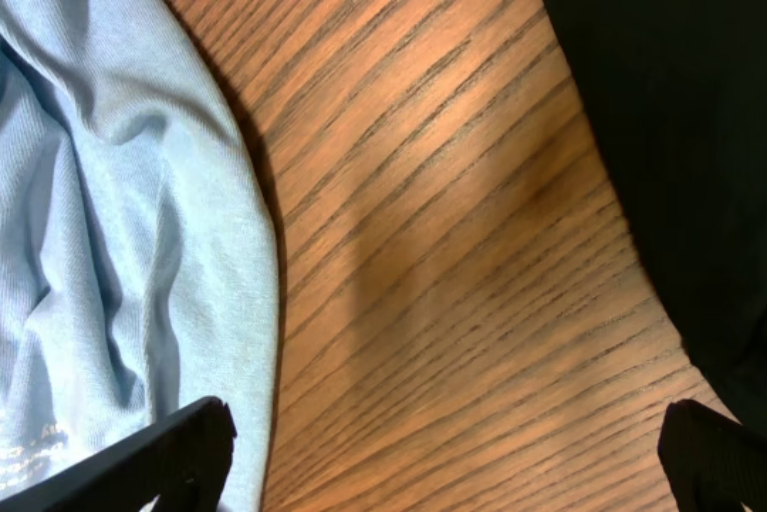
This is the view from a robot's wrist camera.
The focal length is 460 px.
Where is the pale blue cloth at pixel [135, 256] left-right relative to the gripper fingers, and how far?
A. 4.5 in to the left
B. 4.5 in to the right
A. 4.5 in to the left

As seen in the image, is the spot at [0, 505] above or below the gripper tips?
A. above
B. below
B. below

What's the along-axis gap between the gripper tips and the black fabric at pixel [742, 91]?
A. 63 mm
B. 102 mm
A. 63 mm

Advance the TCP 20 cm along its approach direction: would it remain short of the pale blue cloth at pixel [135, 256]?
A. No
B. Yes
A. No

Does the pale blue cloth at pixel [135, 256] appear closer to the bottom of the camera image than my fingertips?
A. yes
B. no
B. no

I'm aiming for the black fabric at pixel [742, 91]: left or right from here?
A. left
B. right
B. right

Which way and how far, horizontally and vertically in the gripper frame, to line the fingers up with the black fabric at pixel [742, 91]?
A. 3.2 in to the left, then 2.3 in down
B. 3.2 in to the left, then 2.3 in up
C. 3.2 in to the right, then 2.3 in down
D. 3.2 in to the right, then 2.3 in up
D. 3.2 in to the right, then 2.3 in up

